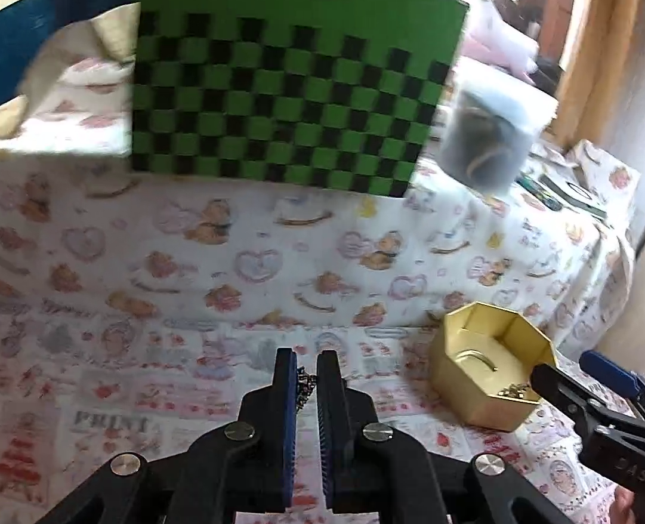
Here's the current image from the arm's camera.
Pixel 168,484 lies at roughly 6 cm from the camera.
Looking at pixel 566,169 and pixel 330,415, the camera sits closer to pixel 330,415.
The camera depth at pixel 545,168 is 40 cm.
The distance from the camera to pixel 340,188 is 22 cm.
The distance between the lens and pixel 237,202 is 23 cm.
